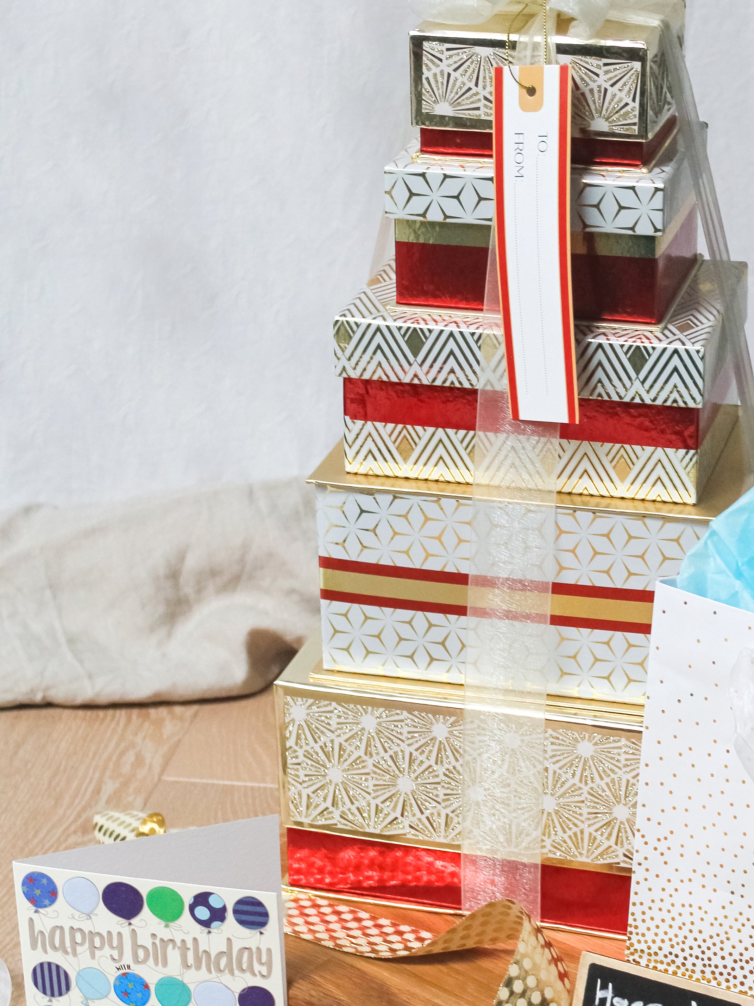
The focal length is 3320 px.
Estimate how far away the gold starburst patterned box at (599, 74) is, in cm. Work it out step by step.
Edge pixels: (409, 66), (669, 81)
Actual size ≈ 12.1 cm
Size in the image = √((669 - 409)² + (81 - 66)²) = 260 px
Distance = focal length × actual size / size in the image = 3320 × 12.1 / 260 = 154.5 cm
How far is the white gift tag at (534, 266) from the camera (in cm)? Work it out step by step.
Edge pixels: (531, 65), (538, 422)
Actual size ≈ 16.5 cm
Size in the image = √((538 - 531)² + (422 - 65)²) = 357 px
Distance = focal length × actual size / size in the image = 3320 × 16.5 / 357 = 153.4 cm
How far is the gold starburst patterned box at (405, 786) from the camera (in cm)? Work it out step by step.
Edge pixels: (278, 747), (637, 800)
Actual size ≈ 17.7 cm
Size in the image = √((637 - 278)² + (800 - 747)²) = 363 px
Distance = focal length × actual size / size in the image = 3320 × 17.7 / 363 = 161.9 cm
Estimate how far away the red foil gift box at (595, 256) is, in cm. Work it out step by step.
Edge pixels: (395, 279), (695, 262)
Actual size ≈ 14.2 cm
Size in the image = √((695 - 395)² + (279 - 262)²) = 300 px
Distance = focal length × actual size / size in the image = 3320 × 14.2 / 300 = 157.1 cm
